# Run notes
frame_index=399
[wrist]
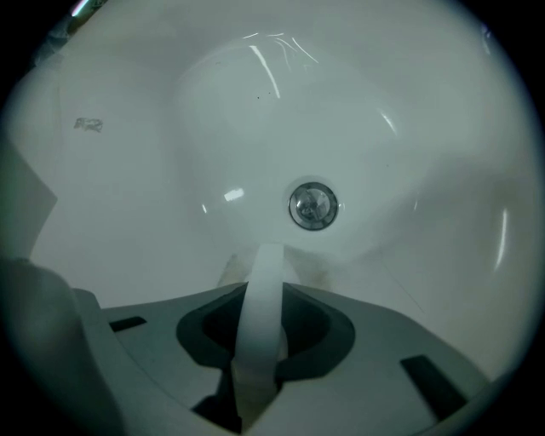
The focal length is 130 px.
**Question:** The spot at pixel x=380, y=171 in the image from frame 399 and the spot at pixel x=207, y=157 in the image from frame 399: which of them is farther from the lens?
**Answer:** the spot at pixel x=207, y=157 in the image from frame 399

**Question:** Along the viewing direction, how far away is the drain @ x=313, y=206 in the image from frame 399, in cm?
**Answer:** 17.4 cm

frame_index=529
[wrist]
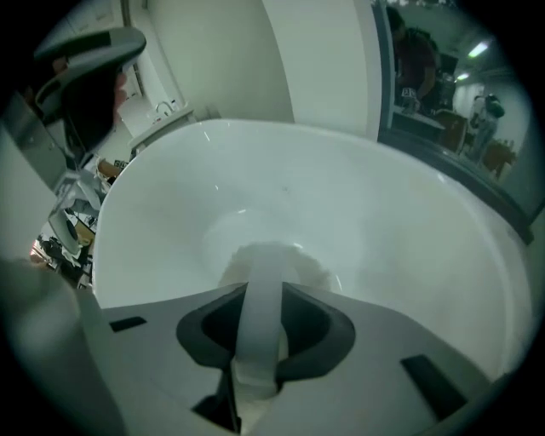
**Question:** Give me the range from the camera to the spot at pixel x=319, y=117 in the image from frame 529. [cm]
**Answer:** 27.2 cm

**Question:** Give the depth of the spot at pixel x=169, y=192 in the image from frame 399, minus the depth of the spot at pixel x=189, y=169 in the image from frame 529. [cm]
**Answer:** -41.7 cm

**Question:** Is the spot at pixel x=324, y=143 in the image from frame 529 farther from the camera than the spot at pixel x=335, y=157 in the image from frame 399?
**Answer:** yep

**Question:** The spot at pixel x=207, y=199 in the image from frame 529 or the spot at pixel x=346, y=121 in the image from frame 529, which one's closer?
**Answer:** the spot at pixel x=346, y=121 in the image from frame 529

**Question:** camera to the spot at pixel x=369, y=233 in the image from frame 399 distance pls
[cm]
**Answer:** 15.7 cm

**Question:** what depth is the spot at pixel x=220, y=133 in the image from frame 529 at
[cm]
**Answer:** 54.4 cm

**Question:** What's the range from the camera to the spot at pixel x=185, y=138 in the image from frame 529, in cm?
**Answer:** 58.3 cm

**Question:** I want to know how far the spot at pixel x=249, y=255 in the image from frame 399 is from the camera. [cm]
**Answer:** 18.4 cm

